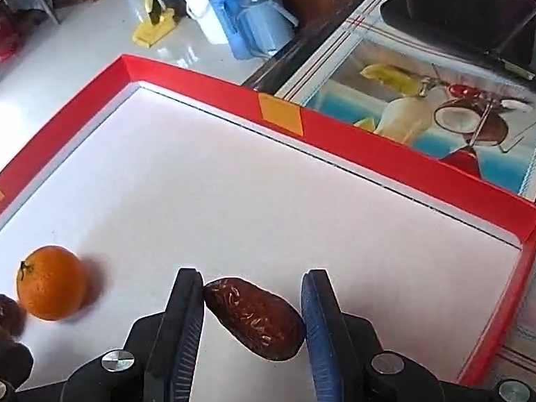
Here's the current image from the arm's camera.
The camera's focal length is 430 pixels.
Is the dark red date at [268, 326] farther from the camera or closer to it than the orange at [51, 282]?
closer
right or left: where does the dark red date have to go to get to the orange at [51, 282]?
left
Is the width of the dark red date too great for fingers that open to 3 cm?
no
